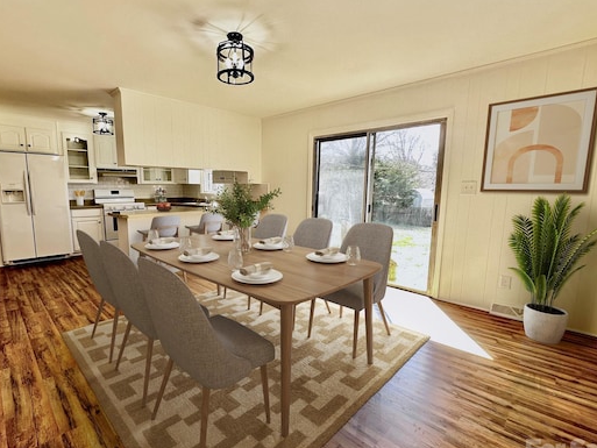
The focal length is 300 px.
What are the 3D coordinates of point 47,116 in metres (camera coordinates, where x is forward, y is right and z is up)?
(4.54, -4.14, 1.75)

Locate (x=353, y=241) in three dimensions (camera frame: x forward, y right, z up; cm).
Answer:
(264, 46, -16)

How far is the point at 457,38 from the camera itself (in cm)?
243

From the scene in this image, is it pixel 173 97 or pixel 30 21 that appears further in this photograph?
pixel 173 97

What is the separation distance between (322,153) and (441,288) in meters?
2.39

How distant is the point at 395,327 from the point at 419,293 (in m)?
1.09

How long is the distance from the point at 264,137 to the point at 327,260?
361cm

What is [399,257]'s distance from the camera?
3857 millimetres

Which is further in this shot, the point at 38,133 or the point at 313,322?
the point at 38,133

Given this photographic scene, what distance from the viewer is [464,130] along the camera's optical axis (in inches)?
126

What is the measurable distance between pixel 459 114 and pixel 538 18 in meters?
1.08

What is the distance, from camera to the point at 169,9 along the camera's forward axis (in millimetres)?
1885

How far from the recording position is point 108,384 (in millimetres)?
1765

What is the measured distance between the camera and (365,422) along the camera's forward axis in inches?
64.0

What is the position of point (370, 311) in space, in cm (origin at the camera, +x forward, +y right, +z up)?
(203, 47, -59)

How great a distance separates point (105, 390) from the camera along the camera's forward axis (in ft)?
5.62

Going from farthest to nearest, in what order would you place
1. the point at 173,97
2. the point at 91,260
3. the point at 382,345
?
the point at 173,97 → the point at 382,345 → the point at 91,260

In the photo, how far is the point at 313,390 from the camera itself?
1.84 m

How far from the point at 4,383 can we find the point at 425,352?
2.94 metres

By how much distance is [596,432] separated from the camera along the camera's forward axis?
5.46 feet

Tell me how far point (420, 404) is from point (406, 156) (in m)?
2.73

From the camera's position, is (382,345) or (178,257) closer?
(178,257)

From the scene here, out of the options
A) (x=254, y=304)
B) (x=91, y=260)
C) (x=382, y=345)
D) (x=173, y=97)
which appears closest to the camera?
(x=91, y=260)
